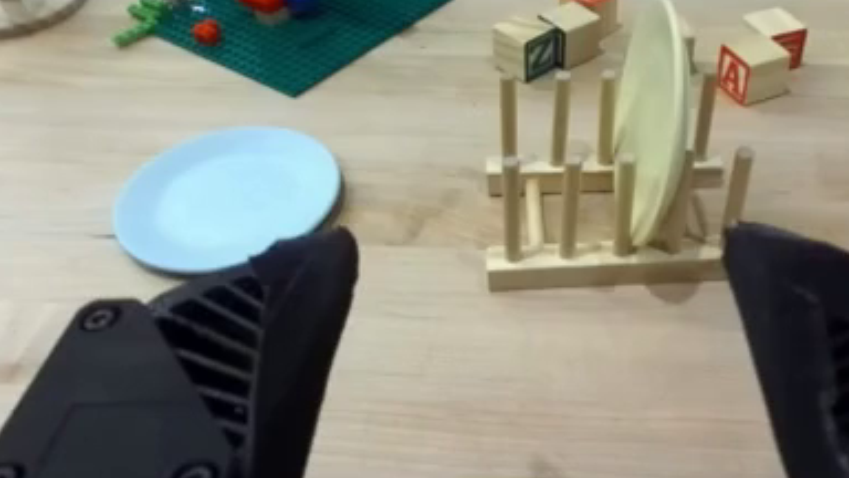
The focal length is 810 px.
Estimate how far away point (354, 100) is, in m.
0.504
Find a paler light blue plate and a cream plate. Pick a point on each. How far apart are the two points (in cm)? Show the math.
Paler light blue plate: at (228, 198), depth ≈ 42.8 cm
Cream plate: at (653, 113), depth ≈ 36.1 cm
Gap across the image ≈ 21.8 cm
Depth gap = 42.8 - 36.1 = 6.7 cm
Straight-line distance = √(gap across the image² + depth gap²) = √(21.8² + 6.7²) = 22.8 cm
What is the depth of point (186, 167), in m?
0.446
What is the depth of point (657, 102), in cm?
35.3
